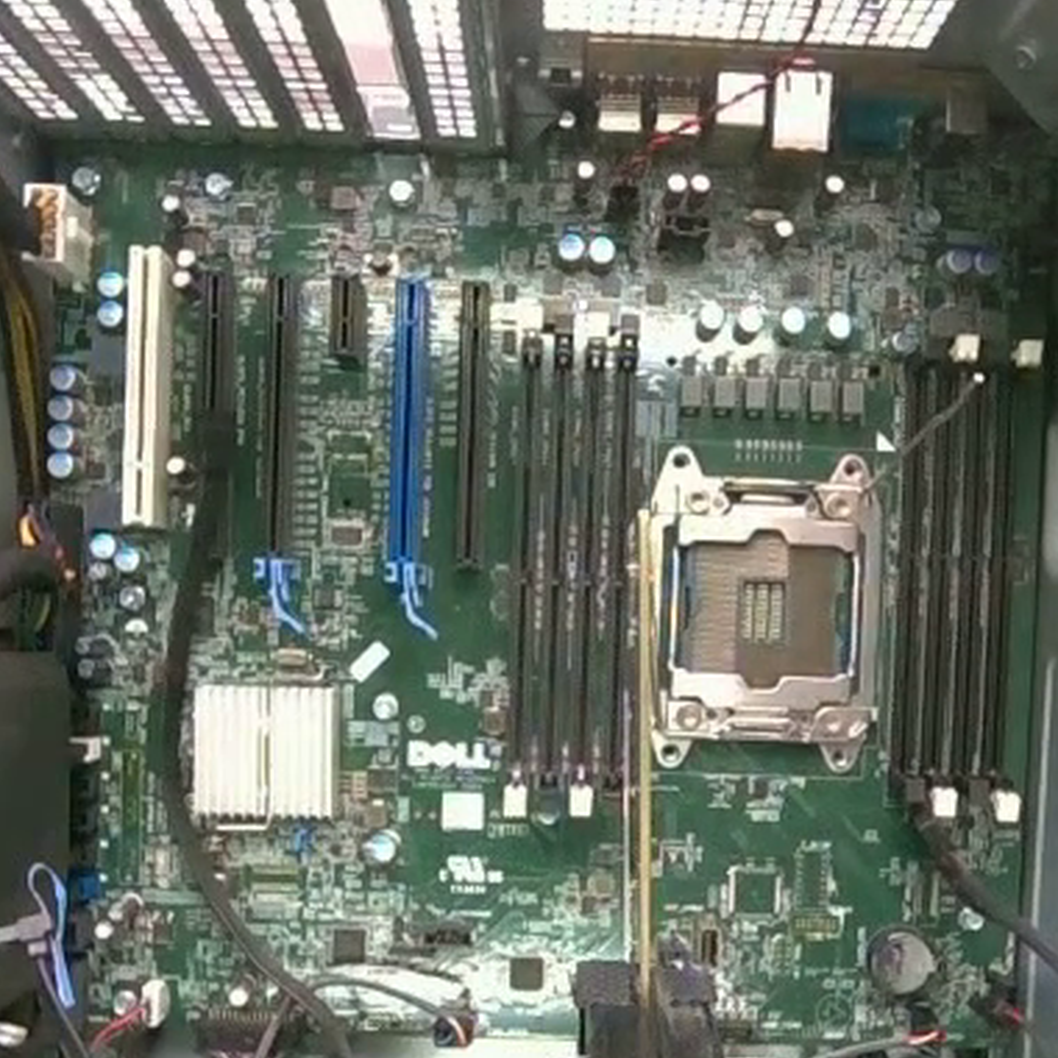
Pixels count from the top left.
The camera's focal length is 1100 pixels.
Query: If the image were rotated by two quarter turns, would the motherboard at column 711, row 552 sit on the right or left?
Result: left
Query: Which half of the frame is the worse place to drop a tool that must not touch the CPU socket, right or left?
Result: right
